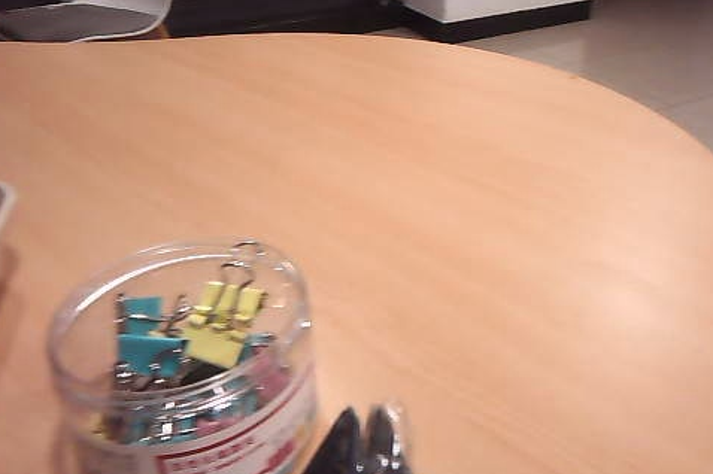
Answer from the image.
What lateral offset do the fingertips have to make up to be aligned with the jar near <197, 441>?
Answer:
left 7.4 cm
Tell me whether the jaws would still fall short of the jar near <197, 441> once pushed 5.4 cm along their axis. Reply YES or NO.
Answer:
YES
